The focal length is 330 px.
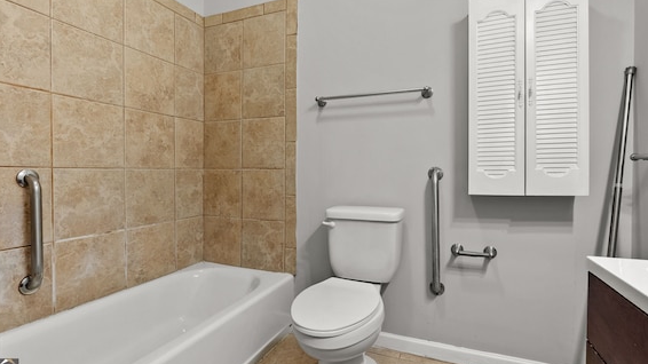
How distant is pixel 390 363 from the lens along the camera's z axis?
171 cm

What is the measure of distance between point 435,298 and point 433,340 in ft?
0.75

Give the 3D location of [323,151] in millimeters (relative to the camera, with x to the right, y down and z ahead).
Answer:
(-4, -184, 1956)

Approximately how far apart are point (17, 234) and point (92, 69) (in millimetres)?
795

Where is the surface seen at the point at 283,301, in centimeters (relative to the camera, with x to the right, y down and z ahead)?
(-24, 70, 195)

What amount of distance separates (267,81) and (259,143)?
394mm

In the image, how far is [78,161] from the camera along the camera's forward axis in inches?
59.7

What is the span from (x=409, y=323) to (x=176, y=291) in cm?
134

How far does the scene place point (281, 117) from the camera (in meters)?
2.02

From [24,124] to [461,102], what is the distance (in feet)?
6.44

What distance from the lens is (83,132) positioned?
60.1 inches

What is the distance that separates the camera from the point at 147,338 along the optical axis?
5.62 feet

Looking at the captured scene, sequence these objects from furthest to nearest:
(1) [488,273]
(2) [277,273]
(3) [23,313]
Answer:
(2) [277,273]
(1) [488,273]
(3) [23,313]

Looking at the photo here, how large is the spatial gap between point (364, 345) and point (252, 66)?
170 centimetres

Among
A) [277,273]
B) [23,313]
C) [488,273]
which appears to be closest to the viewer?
[23,313]

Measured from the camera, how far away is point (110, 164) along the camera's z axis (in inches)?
65.2

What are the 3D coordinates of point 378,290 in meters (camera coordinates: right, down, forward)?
(0.27, 0.54, 1.64)

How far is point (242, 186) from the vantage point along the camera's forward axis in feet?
7.02

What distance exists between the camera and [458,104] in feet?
5.47

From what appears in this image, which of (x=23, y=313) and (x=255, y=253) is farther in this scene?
(x=255, y=253)

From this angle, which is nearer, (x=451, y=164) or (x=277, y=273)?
(x=451, y=164)

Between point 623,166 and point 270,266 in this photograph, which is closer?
point 623,166

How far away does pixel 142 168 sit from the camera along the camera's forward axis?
1827 mm
